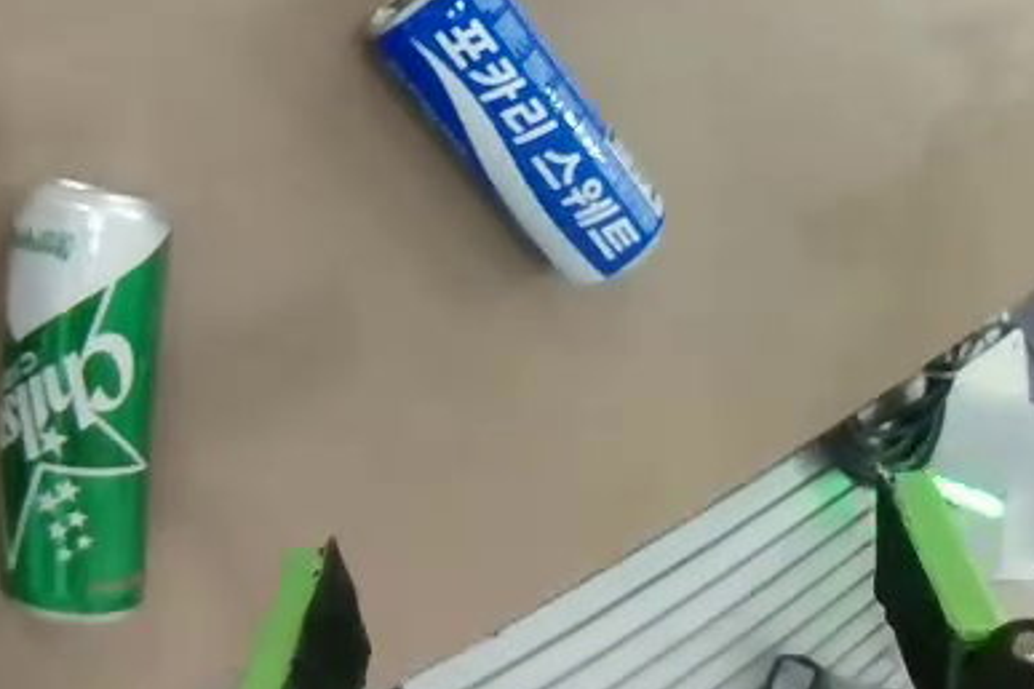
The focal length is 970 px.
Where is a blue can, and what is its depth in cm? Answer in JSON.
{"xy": [458, 41], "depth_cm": 33.0}
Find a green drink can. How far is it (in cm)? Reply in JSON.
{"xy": [89, 252], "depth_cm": 26.0}
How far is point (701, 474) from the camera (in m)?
0.472
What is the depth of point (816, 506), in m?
0.734
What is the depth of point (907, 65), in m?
0.553
